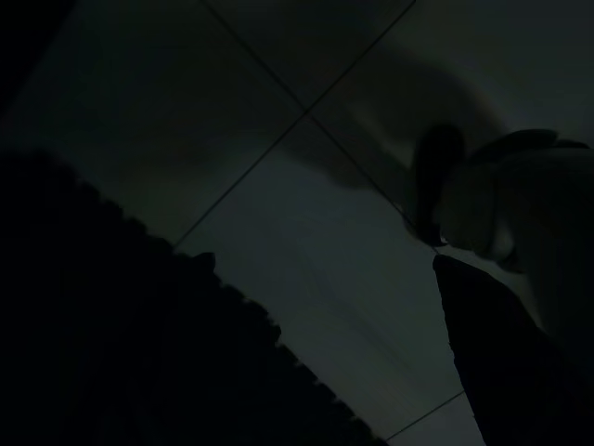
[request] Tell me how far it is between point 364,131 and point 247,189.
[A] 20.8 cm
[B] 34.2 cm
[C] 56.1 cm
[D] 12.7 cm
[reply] A
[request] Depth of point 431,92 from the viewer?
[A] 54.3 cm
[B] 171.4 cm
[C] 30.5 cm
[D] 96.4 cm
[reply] A
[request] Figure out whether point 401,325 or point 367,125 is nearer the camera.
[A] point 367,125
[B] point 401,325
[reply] A
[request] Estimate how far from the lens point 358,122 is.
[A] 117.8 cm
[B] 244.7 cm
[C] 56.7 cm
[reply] C
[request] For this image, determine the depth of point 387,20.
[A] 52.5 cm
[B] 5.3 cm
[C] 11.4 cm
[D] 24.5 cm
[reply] A
